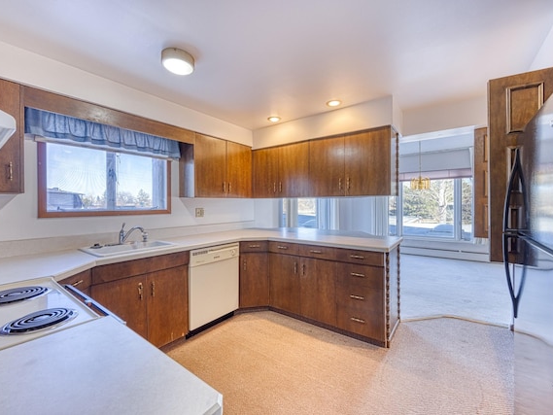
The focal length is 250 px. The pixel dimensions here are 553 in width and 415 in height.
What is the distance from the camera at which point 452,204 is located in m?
6.02

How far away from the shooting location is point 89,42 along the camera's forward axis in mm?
1726

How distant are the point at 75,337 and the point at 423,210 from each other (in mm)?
7165

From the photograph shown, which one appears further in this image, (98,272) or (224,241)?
(224,241)

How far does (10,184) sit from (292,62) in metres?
2.12

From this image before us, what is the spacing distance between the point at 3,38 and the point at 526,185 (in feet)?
10.7

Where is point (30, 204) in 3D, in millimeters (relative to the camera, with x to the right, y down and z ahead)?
(-1927, -23, 2055)

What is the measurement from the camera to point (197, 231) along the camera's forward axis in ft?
10.6

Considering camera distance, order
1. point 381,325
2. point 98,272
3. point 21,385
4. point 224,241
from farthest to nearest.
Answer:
point 224,241
point 381,325
point 98,272
point 21,385

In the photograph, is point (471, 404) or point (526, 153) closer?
point (526, 153)

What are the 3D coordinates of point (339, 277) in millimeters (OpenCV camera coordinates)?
(628, 689, 2492)

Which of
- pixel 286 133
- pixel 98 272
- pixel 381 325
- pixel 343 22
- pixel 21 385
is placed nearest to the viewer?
pixel 21 385

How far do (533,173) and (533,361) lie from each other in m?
0.86

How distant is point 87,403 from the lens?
0.55 metres

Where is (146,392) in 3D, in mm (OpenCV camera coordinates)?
(-290, 413, 578)

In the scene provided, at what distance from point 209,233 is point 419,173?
17.7ft

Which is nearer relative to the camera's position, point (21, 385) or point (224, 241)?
point (21, 385)

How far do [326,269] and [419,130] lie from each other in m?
1.93

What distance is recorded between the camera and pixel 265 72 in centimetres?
211

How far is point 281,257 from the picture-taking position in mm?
2929

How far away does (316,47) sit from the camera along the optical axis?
1762 mm

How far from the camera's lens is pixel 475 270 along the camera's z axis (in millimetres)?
4857

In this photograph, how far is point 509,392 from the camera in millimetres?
1698
